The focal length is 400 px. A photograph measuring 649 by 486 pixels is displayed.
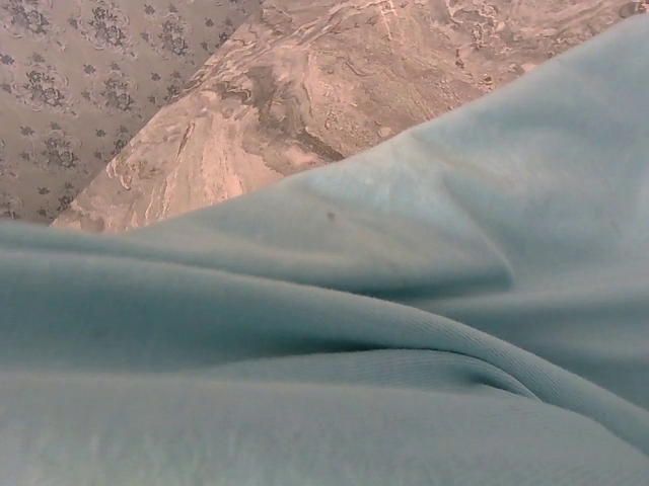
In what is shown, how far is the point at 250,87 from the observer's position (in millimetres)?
455

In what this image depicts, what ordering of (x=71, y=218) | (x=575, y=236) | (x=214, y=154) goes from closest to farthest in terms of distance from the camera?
(x=575, y=236) → (x=214, y=154) → (x=71, y=218)

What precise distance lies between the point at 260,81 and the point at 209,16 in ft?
0.75

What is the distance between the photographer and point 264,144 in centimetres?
38.8

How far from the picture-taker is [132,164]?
19.63 inches

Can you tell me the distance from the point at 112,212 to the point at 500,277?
44.5 cm

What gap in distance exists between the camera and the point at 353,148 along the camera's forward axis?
0.33 metres

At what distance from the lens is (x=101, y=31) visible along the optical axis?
51.8 centimetres

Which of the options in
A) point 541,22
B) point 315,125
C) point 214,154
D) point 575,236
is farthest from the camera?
point 214,154

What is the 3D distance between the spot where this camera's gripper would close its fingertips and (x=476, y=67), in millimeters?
300

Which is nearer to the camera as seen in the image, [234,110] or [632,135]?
[632,135]

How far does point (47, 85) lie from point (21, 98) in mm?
34

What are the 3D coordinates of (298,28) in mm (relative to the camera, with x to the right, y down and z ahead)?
(-33, -259, 474)

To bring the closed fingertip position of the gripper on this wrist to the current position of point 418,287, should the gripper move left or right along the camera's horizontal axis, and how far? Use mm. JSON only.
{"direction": "right", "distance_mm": 35}

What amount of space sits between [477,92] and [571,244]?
0.17m

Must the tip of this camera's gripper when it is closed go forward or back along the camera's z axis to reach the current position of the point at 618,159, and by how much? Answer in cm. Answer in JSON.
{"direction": "forward", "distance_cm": 8.9}

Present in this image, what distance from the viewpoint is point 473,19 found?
0.34 m

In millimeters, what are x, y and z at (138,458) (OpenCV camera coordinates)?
(-29, 33, 61)

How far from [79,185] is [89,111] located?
11.2 cm

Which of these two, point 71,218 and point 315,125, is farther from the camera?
point 71,218

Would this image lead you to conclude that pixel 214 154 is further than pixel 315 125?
Yes

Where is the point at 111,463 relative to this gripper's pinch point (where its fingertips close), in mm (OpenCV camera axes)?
(-34, -2, -34)

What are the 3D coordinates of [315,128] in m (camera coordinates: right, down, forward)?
(-0.009, -0.106, 0.363)

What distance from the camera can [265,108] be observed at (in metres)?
0.42

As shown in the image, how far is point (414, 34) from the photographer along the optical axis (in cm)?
36.5

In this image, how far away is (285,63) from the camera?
0.45 meters

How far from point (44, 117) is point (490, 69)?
0.55 metres
